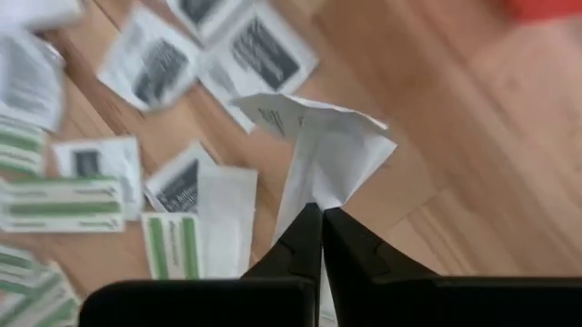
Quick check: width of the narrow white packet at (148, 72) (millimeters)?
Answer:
51 millimeters
